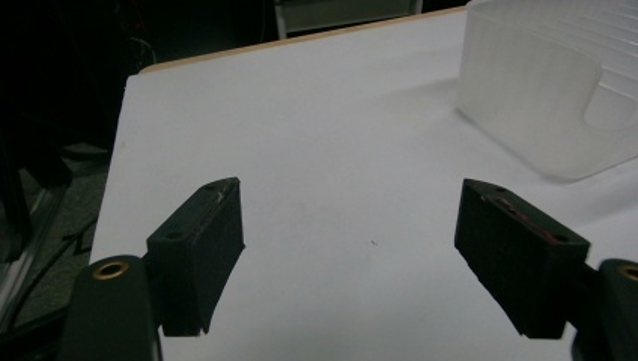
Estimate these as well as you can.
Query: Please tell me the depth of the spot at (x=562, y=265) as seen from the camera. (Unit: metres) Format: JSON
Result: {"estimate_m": 0.066}
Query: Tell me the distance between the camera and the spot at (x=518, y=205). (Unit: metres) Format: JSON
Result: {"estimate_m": 0.082}
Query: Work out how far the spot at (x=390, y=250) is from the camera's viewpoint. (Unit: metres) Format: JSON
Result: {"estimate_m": 0.205}
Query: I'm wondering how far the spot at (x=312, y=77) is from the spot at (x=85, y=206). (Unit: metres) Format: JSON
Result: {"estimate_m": 1.192}
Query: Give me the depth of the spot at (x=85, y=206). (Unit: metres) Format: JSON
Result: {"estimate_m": 1.191}
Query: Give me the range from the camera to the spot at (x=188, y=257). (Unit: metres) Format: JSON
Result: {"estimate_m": 0.067}
